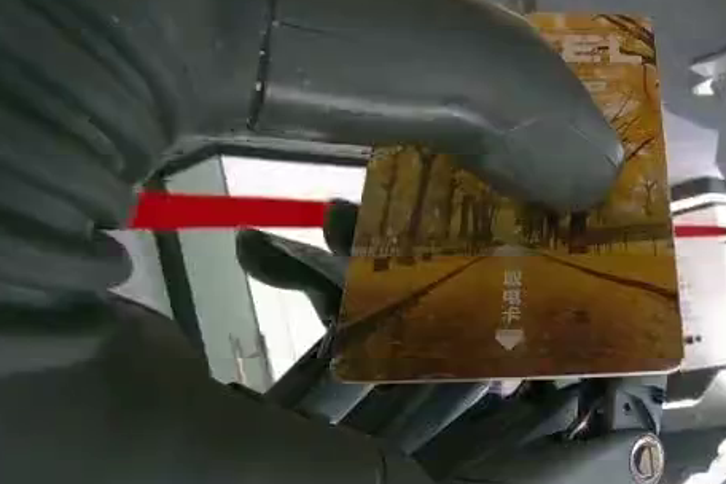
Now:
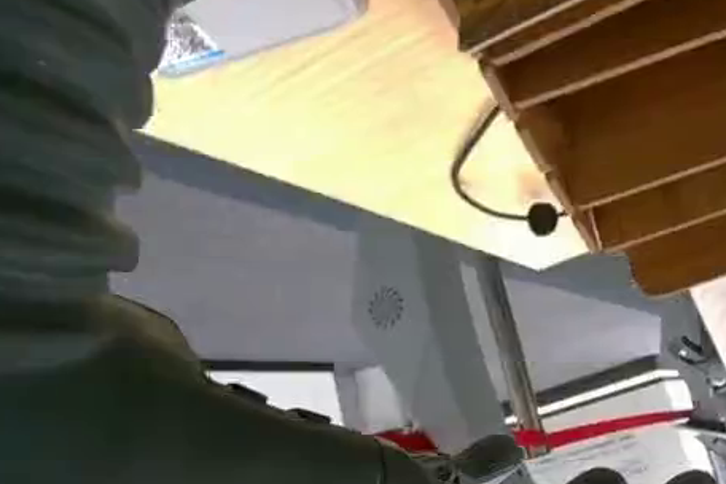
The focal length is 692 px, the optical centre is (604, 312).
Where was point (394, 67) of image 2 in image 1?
out of view
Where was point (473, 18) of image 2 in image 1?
out of view
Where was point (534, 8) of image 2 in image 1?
out of view
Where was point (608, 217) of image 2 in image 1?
out of view
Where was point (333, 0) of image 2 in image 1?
out of view
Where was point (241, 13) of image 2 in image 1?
out of view
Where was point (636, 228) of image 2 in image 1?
out of view
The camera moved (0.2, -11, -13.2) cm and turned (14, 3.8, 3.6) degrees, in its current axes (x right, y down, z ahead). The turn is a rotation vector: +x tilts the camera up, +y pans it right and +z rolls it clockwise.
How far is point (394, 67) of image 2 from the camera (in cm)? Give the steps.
Same point in image 1: out of view, so can't triangulate
Depth: about 33.0 cm
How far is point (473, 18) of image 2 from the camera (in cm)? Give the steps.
Same point in image 1: out of view, so can't triangulate
Depth: about 16.9 cm
